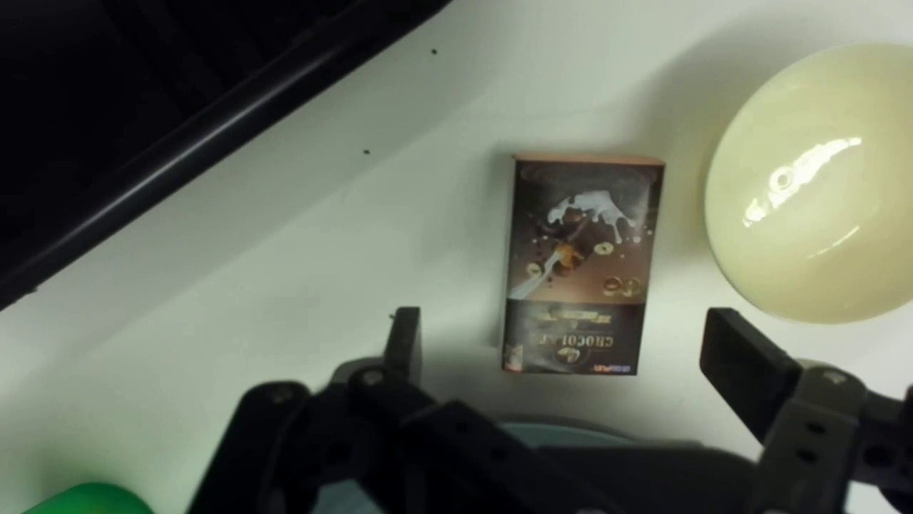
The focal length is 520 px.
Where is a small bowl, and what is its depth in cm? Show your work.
Location: (809, 177)
Edges: (808, 57), (808, 321)
Span in pixels = 321 − 57 = 264 px
Actual span ≈ 8.4 cm
Depth = focal length × actual span / span in pixels = 520 × 8.4 / 264 = 16.5 cm
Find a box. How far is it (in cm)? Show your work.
Location: (585, 195)
Edges: (574, 373), (589, 156)
Span in pixels = √((589 − 574)² + (373 − 156)²) = 218 px
Actual span ≈ 7.2 cm
Depth = focal length × actual span / span in pixels = 520 × 7.2 / 218 = 17.2 cm
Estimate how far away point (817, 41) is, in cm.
17.1
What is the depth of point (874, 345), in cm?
20.1
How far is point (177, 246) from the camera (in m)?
0.19
